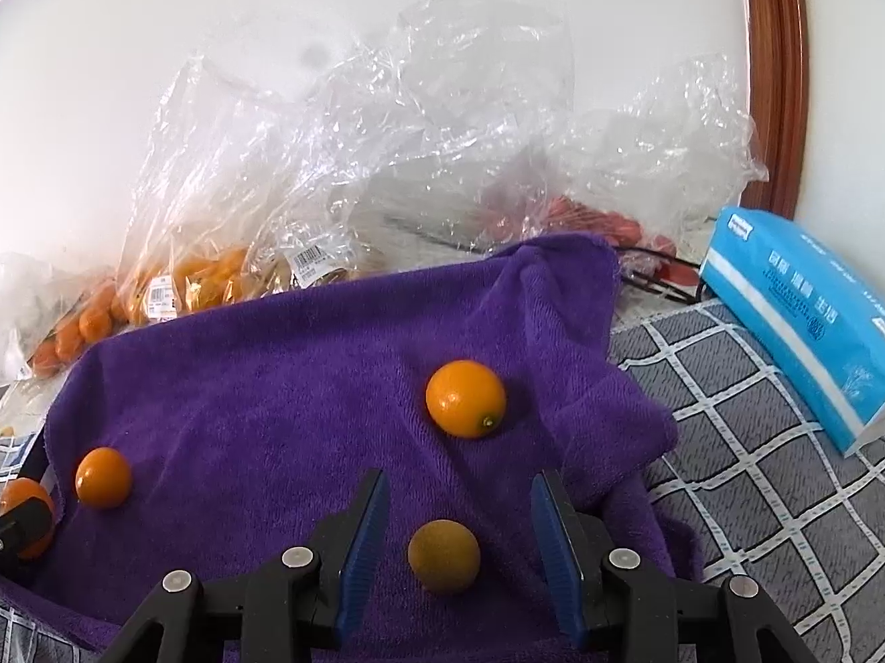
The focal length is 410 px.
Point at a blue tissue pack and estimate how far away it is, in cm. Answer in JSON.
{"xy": [815, 328], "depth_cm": 14.8}
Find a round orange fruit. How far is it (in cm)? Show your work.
Position in the image: (465, 398)
Endpoints: (425, 400), (507, 400)
Apparent size = 507 − 425 = 82 px
Actual size ≈ 3.5 cm
Distance from the camera = focal length × actual size ÷ apparent size = 410 × 3.5 ÷ 82 = 17.5 cm
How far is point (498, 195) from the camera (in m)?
0.244
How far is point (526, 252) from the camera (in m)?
0.230
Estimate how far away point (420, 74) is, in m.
0.154
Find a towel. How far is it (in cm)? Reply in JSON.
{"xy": [266, 388], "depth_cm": 21.7}
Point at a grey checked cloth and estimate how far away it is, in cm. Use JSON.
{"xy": [788, 522], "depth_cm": 11.9}
